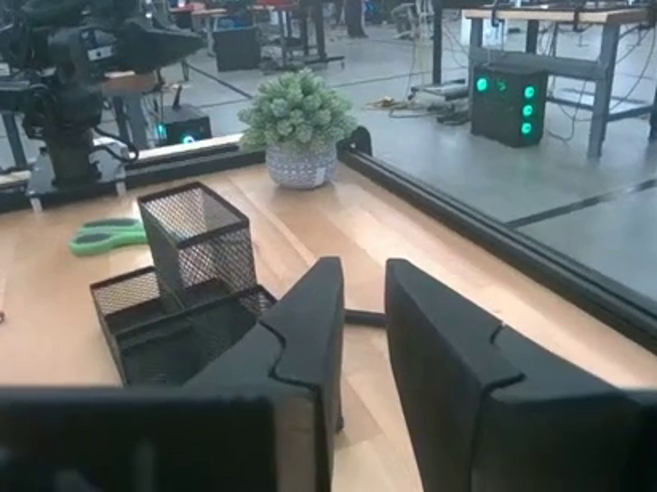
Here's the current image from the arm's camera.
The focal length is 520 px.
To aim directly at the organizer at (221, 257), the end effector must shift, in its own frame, down.
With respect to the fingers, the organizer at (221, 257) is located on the left.
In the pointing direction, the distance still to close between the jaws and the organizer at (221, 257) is 228mm.
